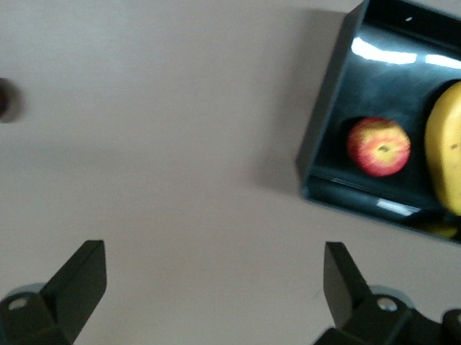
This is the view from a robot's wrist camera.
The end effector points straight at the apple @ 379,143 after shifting 0.18 meters to the right and 0.01 meters up.
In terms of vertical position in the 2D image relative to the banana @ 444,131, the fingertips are further down.
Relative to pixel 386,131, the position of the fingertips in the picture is lower.
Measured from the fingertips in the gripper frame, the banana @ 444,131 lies 0.27 meters to the right, 0.02 meters up and 0.31 meters forward.
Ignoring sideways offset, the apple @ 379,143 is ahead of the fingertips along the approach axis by 0.28 meters.
